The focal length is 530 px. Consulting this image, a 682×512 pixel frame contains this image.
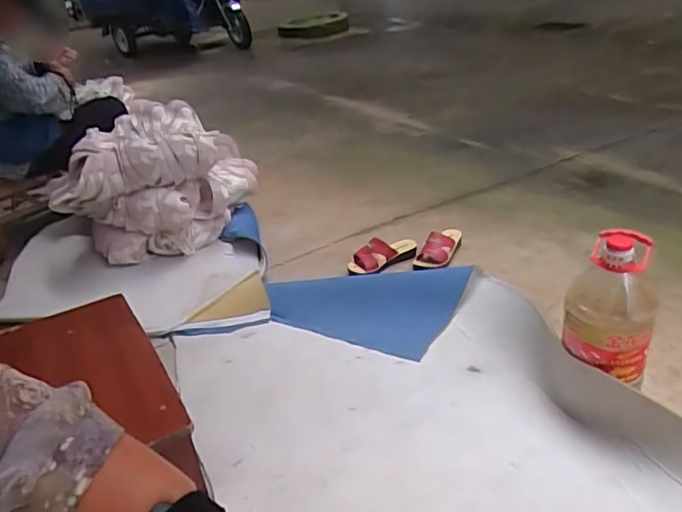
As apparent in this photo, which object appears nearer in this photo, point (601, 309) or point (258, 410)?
point (601, 309)

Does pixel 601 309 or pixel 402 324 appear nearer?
pixel 601 309

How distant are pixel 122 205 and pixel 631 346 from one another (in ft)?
4.404

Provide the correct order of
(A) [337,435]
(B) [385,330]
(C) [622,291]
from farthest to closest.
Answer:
(B) [385,330] → (A) [337,435] → (C) [622,291]

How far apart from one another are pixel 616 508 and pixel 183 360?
3.074 ft

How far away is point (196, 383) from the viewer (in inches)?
47.84

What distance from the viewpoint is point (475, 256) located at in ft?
5.077

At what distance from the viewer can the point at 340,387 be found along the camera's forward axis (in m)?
1.117

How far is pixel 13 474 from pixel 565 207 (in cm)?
166.8

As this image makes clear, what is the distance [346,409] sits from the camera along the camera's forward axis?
1063 mm

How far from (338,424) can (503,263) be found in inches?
29.49

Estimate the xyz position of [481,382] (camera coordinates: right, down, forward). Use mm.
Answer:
(288, 260, 1078)

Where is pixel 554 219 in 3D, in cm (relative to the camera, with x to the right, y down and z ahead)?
(62.7, -10.8, 153.1)

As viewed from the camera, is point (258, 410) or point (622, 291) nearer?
point (622, 291)

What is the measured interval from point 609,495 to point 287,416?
0.592m

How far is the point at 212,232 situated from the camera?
1.683 m

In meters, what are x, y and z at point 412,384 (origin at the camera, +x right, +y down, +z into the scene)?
(0.149, 0.267, 1.108)

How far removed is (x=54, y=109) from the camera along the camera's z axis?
1.707 m

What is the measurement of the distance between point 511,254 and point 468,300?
1.113 feet

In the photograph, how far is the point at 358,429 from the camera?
3.327 feet

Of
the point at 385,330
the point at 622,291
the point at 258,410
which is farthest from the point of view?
the point at 385,330

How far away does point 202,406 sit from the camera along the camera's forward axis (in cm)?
115.1

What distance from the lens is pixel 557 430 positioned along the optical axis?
0.943 m
